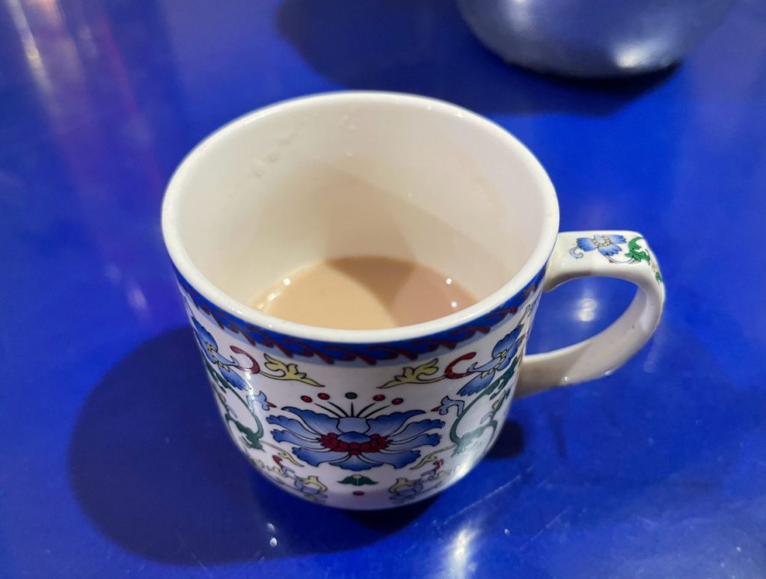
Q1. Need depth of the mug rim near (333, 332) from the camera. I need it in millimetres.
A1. 198 millimetres.

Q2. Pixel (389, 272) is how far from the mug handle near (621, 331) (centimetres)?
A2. 7.4 centimetres.

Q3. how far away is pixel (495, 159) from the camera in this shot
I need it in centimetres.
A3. 25.0 centimetres.

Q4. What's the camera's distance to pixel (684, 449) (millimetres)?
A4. 264 millimetres.

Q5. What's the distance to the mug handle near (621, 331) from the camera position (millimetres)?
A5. 245 millimetres.

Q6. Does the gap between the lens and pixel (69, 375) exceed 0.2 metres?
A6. Yep.

